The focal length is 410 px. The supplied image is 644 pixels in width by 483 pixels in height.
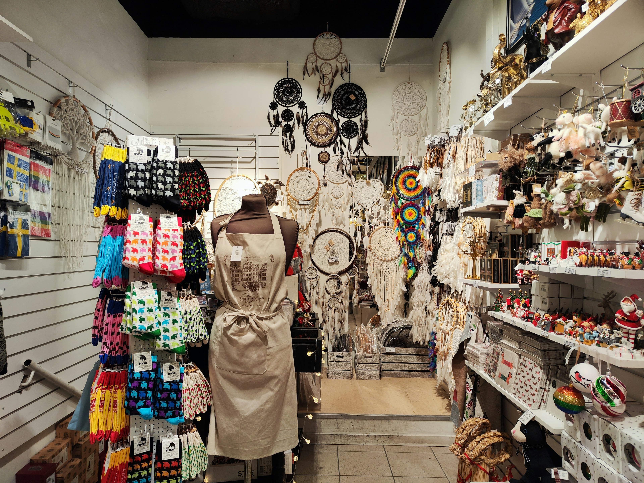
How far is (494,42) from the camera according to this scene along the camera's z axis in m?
3.02

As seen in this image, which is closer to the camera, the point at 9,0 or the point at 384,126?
the point at 9,0

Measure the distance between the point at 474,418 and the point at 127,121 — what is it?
4.20 meters

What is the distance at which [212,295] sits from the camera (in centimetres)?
334

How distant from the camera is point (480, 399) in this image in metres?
2.62

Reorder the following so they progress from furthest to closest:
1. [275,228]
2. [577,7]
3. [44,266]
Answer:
1. [44,266]
2. [275,228]
3. [577,7]

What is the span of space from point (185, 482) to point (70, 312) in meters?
1.63

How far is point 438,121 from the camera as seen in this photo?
4.50 meters

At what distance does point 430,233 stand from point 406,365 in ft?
4.65

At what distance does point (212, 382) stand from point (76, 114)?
93.9 inches

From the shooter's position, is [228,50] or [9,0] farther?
[228,50]

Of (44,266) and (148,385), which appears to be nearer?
(148,385)

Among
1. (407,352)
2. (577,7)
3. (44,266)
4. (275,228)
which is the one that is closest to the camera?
(577,7)

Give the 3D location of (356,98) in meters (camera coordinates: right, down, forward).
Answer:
(0.41, -1.70, 4.82)

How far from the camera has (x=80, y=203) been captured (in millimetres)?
3234

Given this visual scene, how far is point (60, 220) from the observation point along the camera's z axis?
3023 mm

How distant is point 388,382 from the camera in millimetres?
4141

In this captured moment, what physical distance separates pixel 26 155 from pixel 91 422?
5.72ft

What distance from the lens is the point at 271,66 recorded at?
482 centimetres

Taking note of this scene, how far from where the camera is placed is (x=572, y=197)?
170 centimetres

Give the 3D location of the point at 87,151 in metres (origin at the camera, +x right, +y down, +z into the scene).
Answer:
(-1.93, -0.74, 3.34)

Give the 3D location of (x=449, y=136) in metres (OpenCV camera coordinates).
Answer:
(1.13, -0.93, 3.62)

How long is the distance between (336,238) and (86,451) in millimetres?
2985
